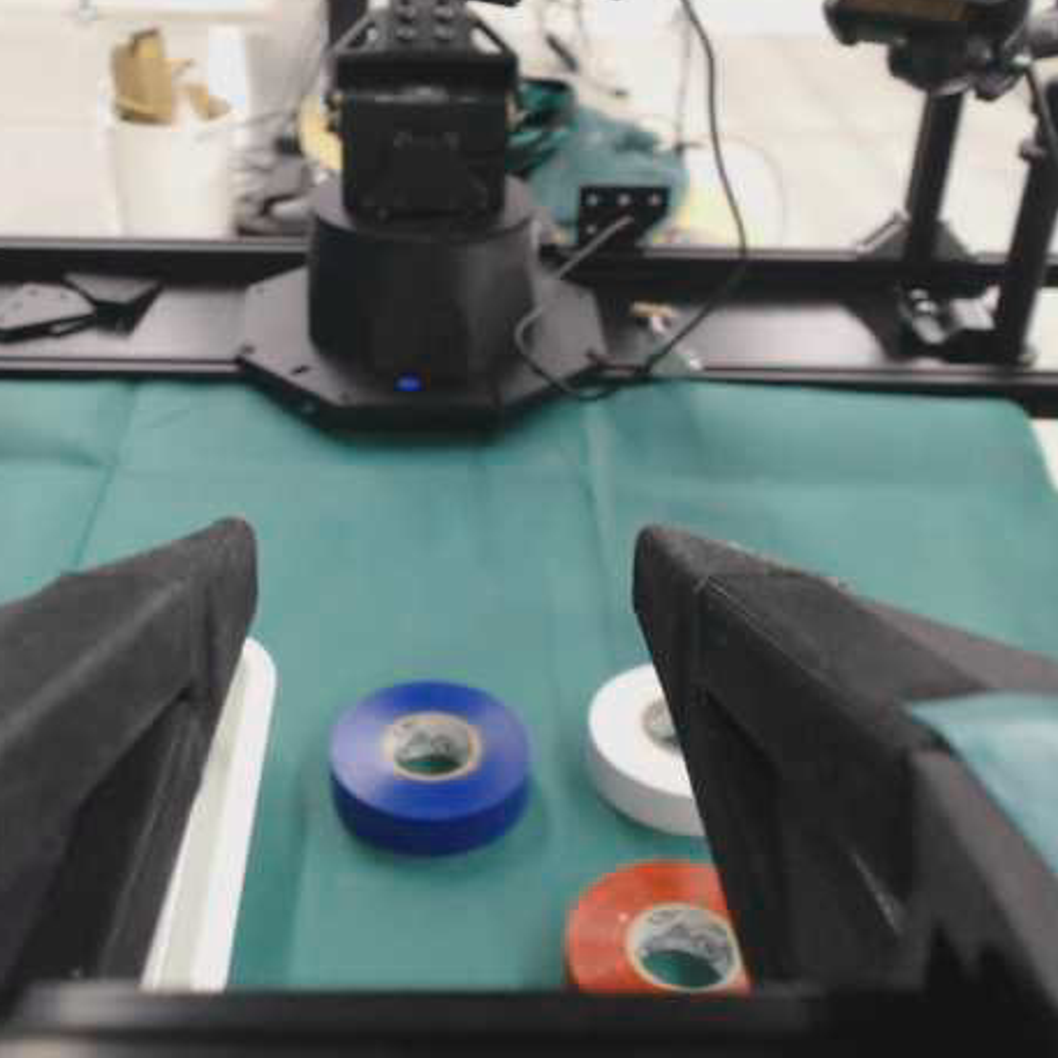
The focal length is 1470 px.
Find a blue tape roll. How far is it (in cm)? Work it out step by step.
Position in the image: (427, 755)
Edges: (332, 767), (529, 767)
Apparent size = 529 - 332 = 197 px
Real size ≈ 7.1 cm
Distance = focal length * real size / apparent size = 1470 * 7.1 / 197 = 53.0 cm
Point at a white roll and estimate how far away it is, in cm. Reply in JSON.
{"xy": [640, 769], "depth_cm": 52.8}
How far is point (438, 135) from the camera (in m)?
0.751
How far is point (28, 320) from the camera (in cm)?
86.8
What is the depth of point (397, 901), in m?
0.501
